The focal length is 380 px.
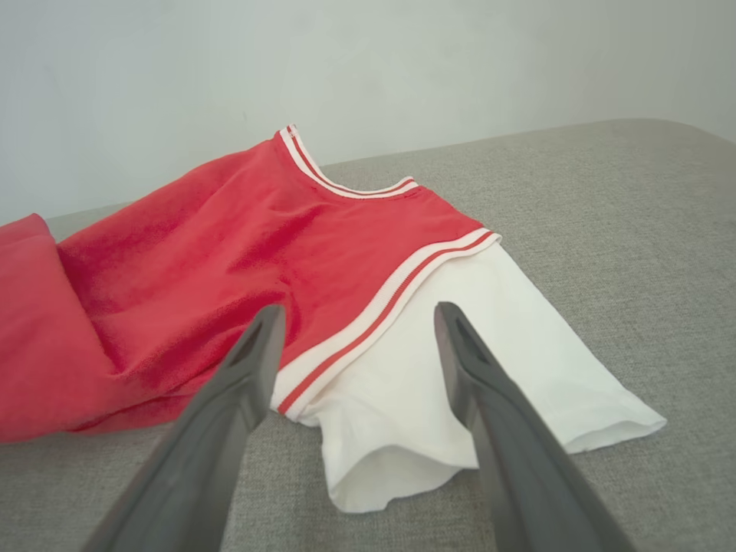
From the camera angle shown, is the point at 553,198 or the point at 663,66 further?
the point at 663,66

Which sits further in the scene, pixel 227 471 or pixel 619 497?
pixel 619 497

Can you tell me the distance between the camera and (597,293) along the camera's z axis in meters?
0.183

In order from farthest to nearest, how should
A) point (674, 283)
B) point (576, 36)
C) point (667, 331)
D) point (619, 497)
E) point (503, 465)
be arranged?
point (576, 36) → point (674, 283) → point (667, 331) → point (619, 497) → point (503, 465)

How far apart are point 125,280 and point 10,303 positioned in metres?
0.059

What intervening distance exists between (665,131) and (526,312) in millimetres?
312

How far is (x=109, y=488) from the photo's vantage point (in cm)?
14.6

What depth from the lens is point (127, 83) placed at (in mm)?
513

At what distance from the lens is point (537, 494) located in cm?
5.8

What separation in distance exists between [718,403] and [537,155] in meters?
0.252

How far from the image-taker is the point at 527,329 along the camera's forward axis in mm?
169

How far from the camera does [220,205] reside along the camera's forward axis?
24.5cm

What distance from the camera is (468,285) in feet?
0.618

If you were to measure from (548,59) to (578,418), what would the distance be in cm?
52.4

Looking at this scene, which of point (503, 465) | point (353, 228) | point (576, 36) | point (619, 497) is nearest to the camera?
point (503, 465)

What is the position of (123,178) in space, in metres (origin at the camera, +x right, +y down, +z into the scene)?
(-0.370, -0.148, 0.581)

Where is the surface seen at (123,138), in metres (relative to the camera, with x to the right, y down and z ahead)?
(-0.350, -0.197, 0.550)

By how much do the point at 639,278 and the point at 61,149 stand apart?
0.716 m

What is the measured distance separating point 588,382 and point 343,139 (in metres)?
0.490

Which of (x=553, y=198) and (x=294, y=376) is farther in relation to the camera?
(x=553, y=198)

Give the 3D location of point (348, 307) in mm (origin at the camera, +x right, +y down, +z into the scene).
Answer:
(-9, 16, 188)

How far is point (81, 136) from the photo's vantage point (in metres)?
0.548

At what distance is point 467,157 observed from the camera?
352 millimetres
